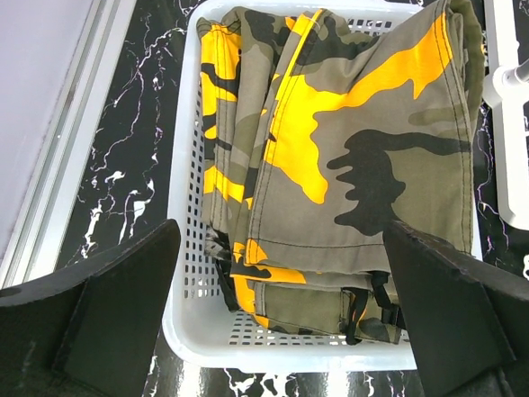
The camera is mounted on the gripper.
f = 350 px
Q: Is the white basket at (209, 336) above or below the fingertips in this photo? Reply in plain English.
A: The white basket at (209, 336) appears below the fingertips in the photo.
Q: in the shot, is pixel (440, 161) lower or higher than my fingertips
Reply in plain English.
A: In the shot, pixel (440, 161) appears higher than the fingertips.
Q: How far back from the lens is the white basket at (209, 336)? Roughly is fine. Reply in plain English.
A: That's 0.28m.
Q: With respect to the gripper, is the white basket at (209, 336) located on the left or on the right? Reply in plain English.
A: Left, no doubt.
